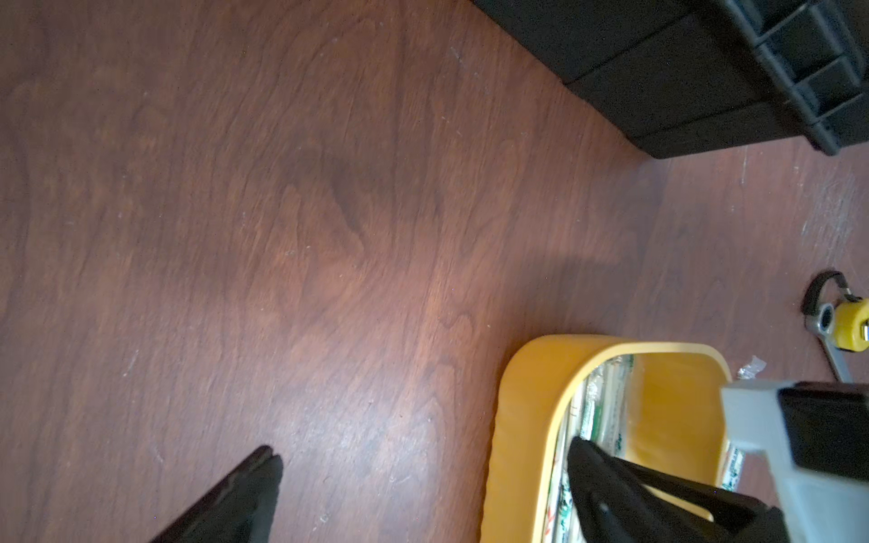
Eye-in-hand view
Q1. To find the black toolbox at (701, 74) in a copy of this photo flipped top-to-bottom, should you look on the right or left?
A1. Right

Q2. If the gripper is at the image centre, which way, left or right, must it move in the image to get away from the shallow yellow plastic tray at (677, 438)?
A2. Left

